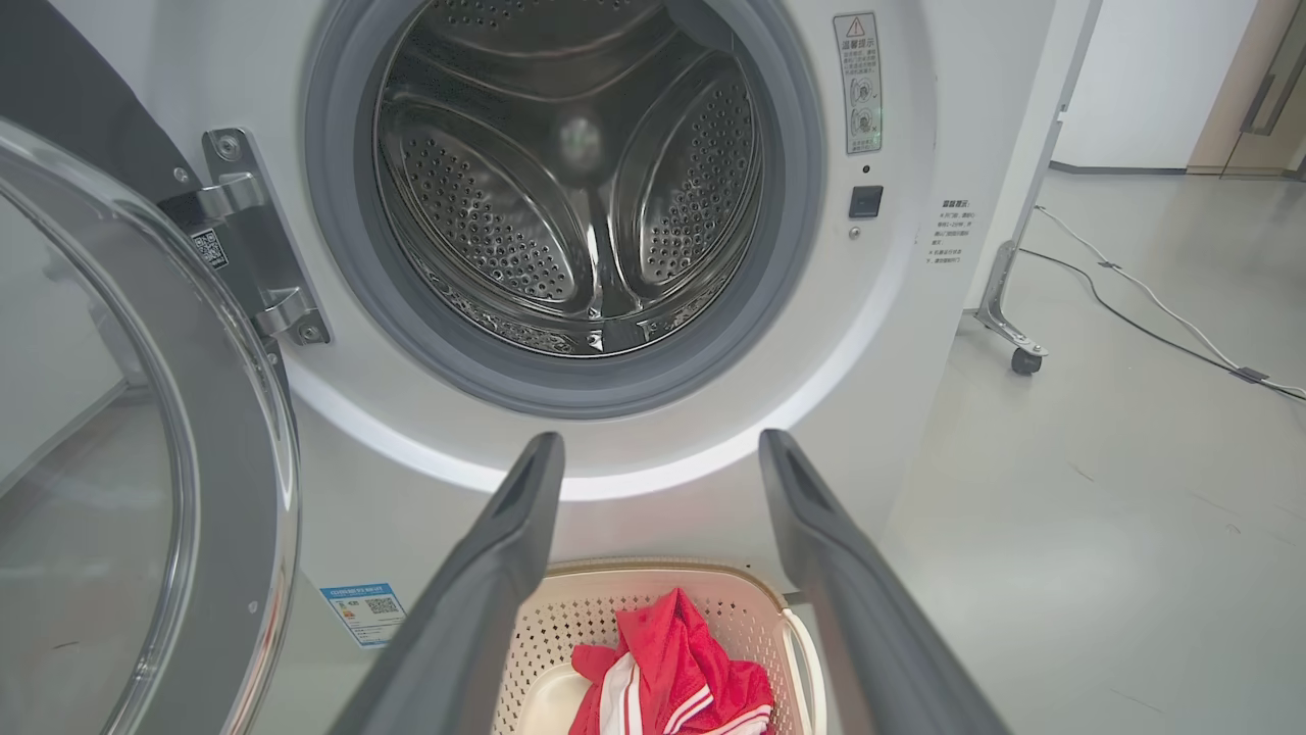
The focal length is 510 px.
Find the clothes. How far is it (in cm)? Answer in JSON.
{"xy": [672, 673], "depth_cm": 37.8}
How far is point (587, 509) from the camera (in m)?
0.42
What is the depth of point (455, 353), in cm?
35.9
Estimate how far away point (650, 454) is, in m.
0.42
